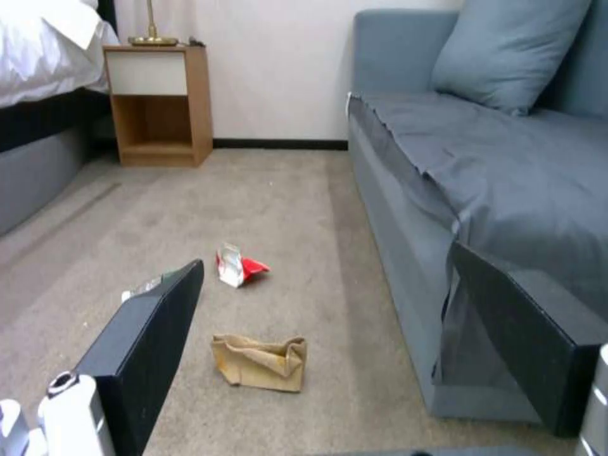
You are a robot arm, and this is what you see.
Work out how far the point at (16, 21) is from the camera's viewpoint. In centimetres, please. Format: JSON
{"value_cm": 104.9}
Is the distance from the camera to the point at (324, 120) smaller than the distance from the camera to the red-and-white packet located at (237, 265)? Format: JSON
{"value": false}
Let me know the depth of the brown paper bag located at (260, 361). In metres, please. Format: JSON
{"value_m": 0.573}
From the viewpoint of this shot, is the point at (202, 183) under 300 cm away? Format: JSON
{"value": true}
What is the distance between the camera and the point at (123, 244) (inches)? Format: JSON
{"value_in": 39.3}
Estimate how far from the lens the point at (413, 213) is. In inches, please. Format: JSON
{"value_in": 21.9}
